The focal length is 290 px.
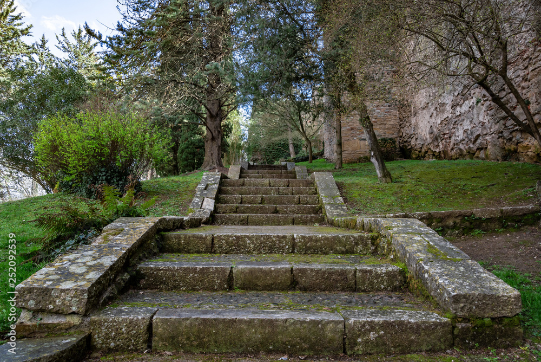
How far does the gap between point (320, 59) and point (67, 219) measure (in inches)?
281

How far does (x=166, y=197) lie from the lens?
650 centimetres

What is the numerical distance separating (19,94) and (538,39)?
1847cm

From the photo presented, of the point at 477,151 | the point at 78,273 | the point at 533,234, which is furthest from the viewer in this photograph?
the point at 477,151

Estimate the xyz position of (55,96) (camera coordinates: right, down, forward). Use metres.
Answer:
(-9.53, -3.74, 13.10)

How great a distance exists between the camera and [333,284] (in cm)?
265

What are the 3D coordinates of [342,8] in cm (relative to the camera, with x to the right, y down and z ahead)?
(152, -363, 622)

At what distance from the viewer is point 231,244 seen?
3.44 meters

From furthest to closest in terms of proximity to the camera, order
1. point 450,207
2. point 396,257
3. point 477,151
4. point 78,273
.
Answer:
1. point 477,151
2. point 450,207
3. point 396,257
4. point 78,273

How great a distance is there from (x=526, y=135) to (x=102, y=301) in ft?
27.7

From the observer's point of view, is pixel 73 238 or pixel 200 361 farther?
pixel 73 238

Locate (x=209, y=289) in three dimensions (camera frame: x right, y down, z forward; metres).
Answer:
(-0.54, 0.96, 2.63)

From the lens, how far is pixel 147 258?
301 centimetres

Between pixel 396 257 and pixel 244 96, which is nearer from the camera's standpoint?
pixel 396 257

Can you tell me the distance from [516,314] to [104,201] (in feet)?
13.7

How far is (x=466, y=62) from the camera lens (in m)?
8.23

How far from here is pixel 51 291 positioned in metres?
2.02

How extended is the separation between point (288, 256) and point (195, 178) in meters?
6.24

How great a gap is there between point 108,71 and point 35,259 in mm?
8528

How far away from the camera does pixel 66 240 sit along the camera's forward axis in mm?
3213

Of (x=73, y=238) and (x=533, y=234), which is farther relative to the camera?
(x=533, y=234)

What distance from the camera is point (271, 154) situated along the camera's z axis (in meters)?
25.5

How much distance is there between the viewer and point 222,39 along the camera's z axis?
401 inches
